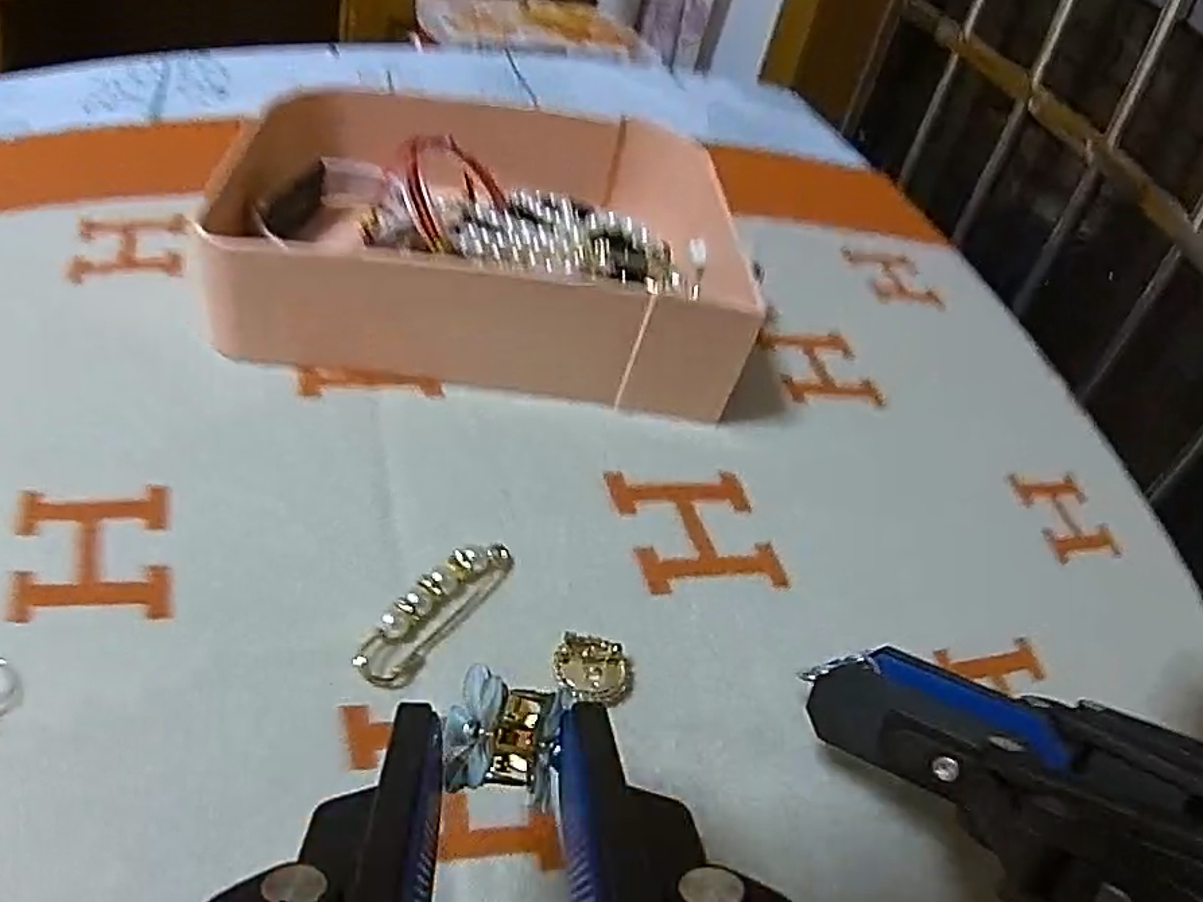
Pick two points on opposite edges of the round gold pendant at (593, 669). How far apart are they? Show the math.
Physical size: about 2.1 cm
Edge pixels: (552, 662), (633, 677)
Size in the image = sqrt((633 - 552)^2 + (677 - 662)^2) = 82 px
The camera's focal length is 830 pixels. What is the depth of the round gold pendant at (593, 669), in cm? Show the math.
Distance from the camera = focal length * physical size / size in the image = 830 * 2.1 / 82 = 21.3 cm
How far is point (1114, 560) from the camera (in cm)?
26.5
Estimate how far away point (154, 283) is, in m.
0.281
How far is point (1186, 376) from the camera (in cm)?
46.9
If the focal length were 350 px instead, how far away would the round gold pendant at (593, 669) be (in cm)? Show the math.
Distance from the camera = focal length * physical size / size in the image = 350 * 2.1 / 82 = 9.0 cm
